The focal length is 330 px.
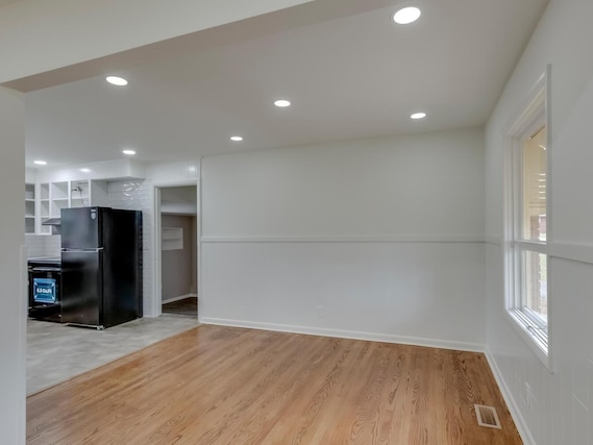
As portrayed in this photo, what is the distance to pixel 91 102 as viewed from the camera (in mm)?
2756

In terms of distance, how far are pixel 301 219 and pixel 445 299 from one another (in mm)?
1903

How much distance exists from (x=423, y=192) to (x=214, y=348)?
115 inches

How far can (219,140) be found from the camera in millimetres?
3957

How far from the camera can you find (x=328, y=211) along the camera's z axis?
13.4 ft

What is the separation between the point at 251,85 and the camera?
244 centimetres

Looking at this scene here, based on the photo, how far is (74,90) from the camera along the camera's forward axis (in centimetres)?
250

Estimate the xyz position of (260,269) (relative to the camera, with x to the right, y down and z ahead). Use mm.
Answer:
(-484, 625, 4427)

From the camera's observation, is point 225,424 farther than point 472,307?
No

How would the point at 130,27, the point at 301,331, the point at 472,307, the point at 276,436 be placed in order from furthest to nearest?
the point at 301,331 → the point at 472,307 → the point at 276,436 → the point at 130,27

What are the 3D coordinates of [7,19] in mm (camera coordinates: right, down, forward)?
(-1496, -1054, 1752)

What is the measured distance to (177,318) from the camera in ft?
16.5

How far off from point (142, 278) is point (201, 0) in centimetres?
473

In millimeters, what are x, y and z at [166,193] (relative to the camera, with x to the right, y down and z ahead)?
(-2130, -479, 5471)

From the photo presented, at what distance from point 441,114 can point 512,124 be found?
3.09ft

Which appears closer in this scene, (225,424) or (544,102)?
(544,102)

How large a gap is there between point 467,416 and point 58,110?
407 cm

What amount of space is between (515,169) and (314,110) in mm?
1669

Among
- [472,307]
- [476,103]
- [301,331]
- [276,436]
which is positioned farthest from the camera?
[301,331]

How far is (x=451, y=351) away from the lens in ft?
11.3

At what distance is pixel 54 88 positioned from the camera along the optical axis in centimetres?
247

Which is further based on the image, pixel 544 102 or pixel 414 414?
pixel 414 414

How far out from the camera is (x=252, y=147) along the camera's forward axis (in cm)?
431
